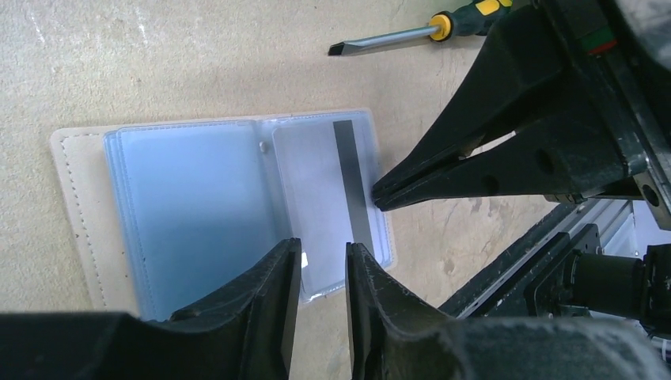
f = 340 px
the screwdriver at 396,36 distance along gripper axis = 14.4 cm
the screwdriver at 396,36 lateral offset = 4.5 cm to the right
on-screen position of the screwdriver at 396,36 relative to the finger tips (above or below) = above
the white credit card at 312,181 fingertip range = 4.3 cm
